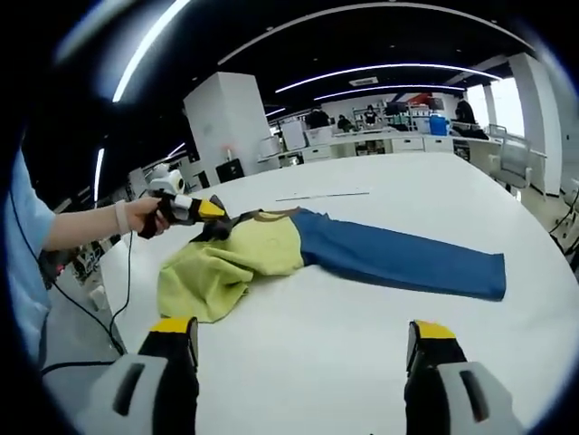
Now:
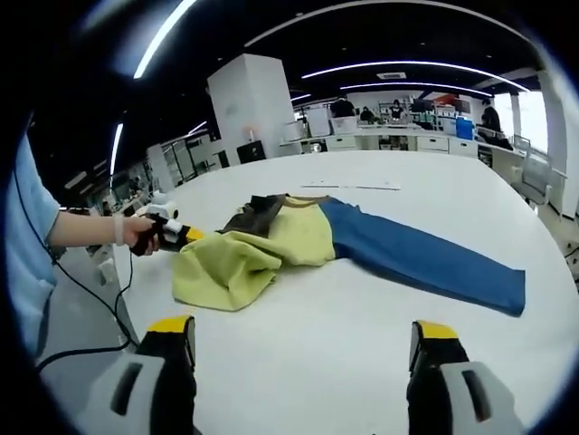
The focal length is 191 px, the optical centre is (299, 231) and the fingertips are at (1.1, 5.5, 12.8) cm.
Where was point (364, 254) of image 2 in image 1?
[332, 259]
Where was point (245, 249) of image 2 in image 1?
[219, 264]
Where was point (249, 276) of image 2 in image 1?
[224, 290]
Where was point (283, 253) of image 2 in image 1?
[254, 266]
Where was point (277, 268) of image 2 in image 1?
[249, 280]
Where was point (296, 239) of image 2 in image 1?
[266, 252]
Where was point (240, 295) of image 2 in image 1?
[216, 308]
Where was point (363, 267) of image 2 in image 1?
[331, 272]
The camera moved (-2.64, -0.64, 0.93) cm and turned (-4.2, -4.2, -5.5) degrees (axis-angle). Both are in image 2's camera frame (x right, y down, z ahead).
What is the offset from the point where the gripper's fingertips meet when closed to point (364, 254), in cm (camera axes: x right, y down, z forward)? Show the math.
Same point in image 1: (332, 259)
Lens distortion: too large to triangulate
Depth: about 24.9 cm
Right of the camera: about 8.8 cm
Down from the camera: about 3.0 cm
Offset = (right, down, depth) - fingertips = (8.8, 3.0, 24.9) - (1.1, 5.5, 12.8) = (7.7, -2.5, 12.1) cm
Would closing now pinch that exact spot? no
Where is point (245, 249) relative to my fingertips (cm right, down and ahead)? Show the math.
Same point in image 1: (219, 264)
Lens distortion: too large to triangulate
Depth: about 25.1 cm
Right of the camera: about -7.3 cm
Down from the camera: about 2.4 cm
Offset = (right, down, depth) - fingertips = (-7.3, 2.4, 25.1) - (1.1, 5.5, 12.8) = (-8.4, -3.1, 12.3) cm
Would closing now pinch that exact spot? no
